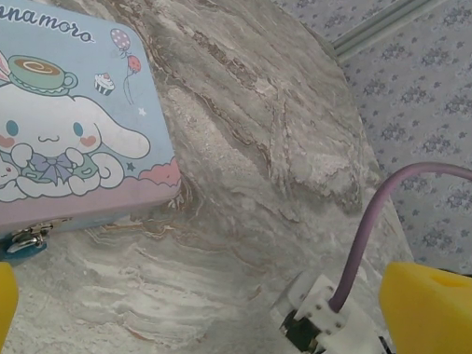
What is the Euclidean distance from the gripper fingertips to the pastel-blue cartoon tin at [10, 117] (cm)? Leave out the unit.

13.2

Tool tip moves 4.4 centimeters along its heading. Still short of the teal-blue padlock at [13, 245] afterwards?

yes

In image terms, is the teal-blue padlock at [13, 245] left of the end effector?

yes

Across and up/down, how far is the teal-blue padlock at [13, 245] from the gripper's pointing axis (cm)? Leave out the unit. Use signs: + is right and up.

[-9.7, -5.9]

